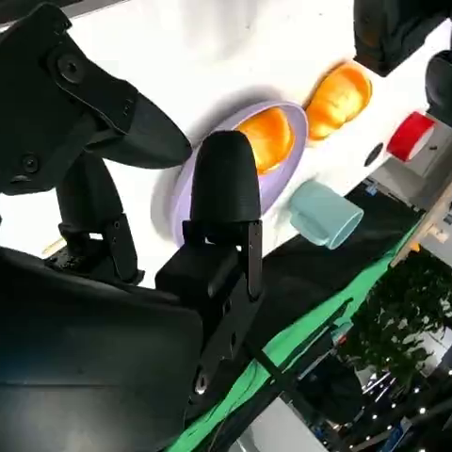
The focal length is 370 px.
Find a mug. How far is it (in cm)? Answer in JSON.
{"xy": [324, 213], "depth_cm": 56.5}
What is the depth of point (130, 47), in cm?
23.2
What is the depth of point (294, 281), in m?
1.011
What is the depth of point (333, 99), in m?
0.421
